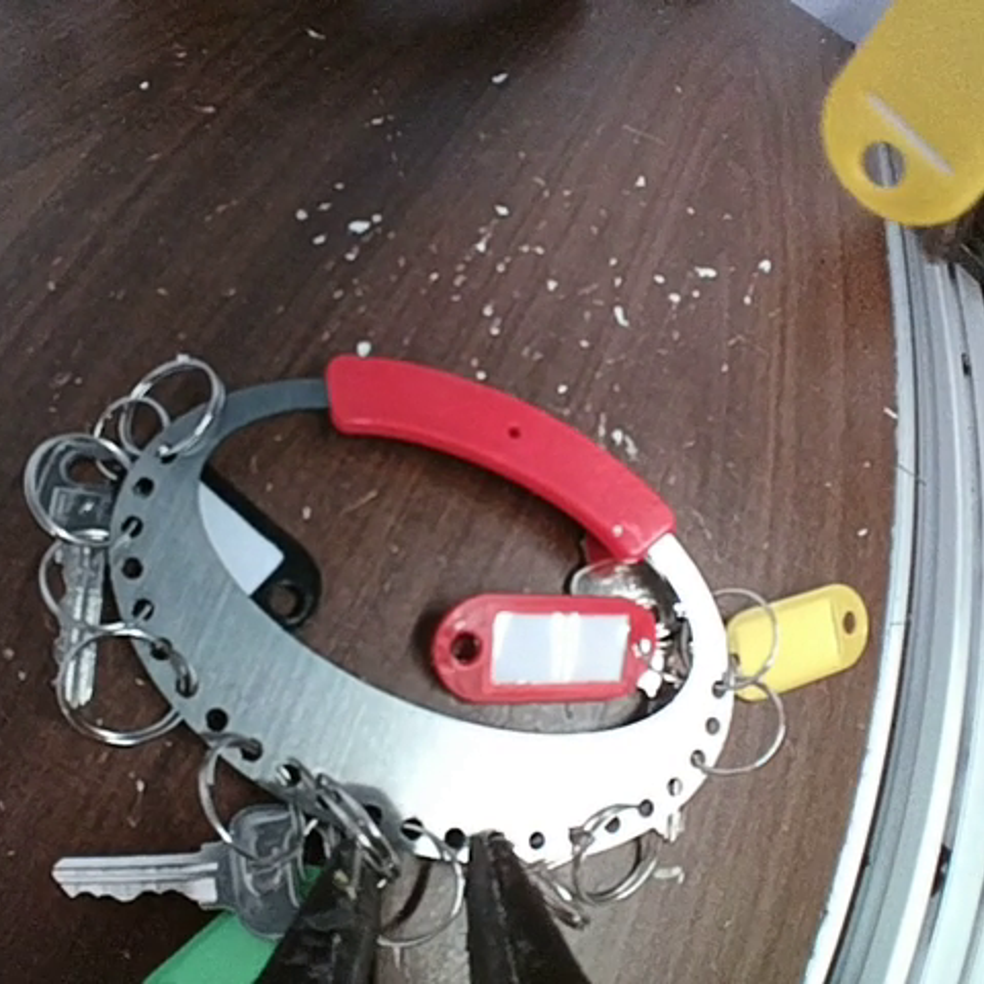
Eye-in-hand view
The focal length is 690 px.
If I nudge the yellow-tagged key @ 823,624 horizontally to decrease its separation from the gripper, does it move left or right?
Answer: Left.
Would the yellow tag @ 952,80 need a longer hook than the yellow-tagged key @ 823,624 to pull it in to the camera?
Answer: No.
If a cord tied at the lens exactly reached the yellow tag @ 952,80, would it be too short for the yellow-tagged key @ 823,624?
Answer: Yes.
